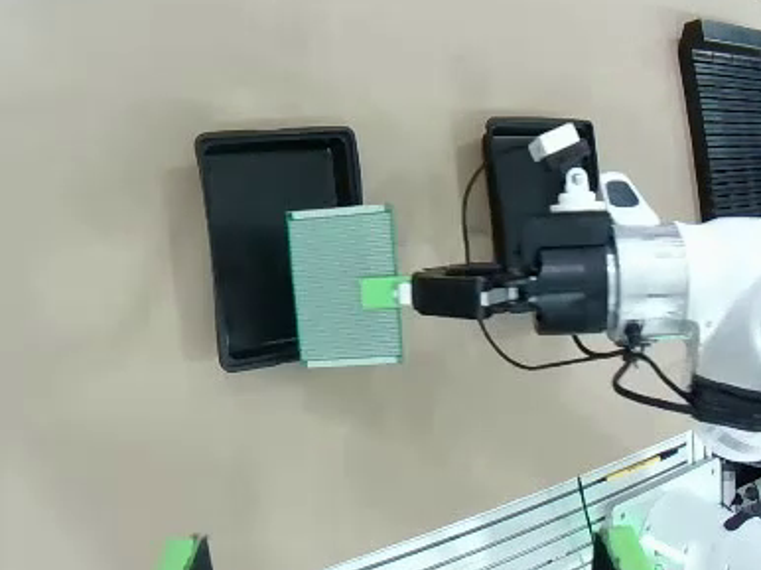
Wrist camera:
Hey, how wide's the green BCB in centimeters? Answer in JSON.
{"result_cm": 8.2}
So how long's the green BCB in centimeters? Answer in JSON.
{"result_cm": 11.8}
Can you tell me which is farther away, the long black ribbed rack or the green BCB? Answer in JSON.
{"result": "long black ribbed rack"}
